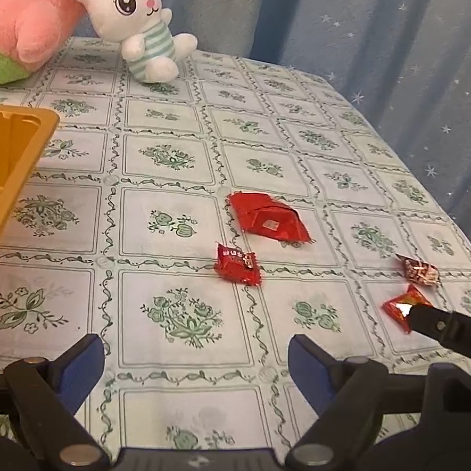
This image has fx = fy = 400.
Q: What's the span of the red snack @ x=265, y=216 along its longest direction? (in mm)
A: ~65 mm
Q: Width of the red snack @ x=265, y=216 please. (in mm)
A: ~31 mm
